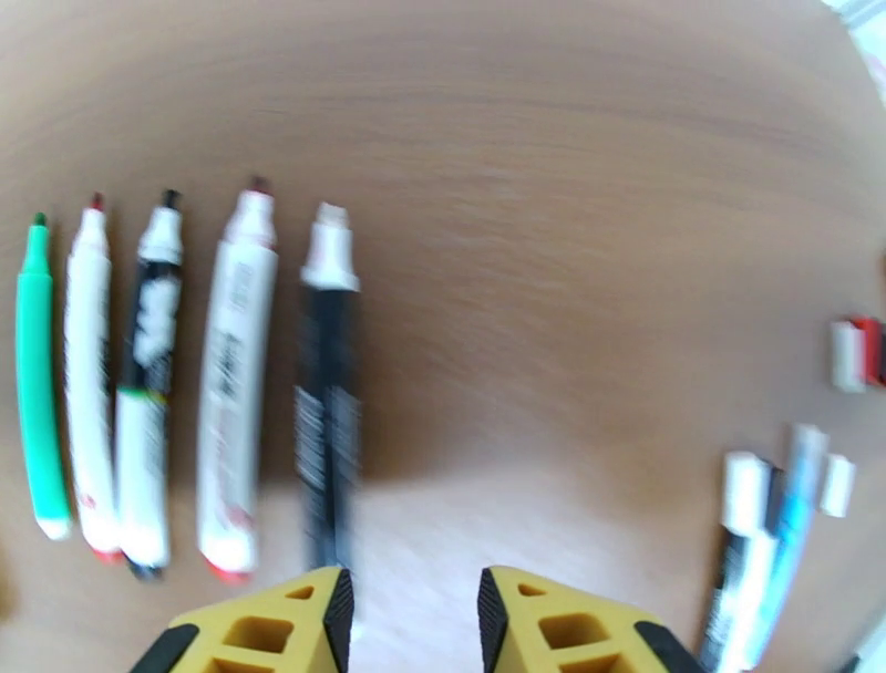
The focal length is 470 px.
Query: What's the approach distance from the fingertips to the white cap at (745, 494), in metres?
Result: Approx. 0.049 metres.
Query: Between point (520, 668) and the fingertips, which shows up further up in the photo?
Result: The fingertips.
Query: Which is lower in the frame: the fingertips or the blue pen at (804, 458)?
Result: The fingertips.
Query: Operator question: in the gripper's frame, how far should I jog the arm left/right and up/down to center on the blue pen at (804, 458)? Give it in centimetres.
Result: 18.9 centimetres to the right, then 3.8 centimetres down.
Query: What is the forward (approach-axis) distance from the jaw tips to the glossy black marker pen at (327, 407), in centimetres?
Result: Approx. 5.3 centimetres.
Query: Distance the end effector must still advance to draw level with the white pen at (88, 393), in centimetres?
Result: Approx. 4.6 centimetres.
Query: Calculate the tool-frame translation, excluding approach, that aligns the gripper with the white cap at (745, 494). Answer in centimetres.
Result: 13.6 centimetres to the right, then 4.0 centimetres down.
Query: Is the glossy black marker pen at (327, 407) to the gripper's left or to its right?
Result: Left.
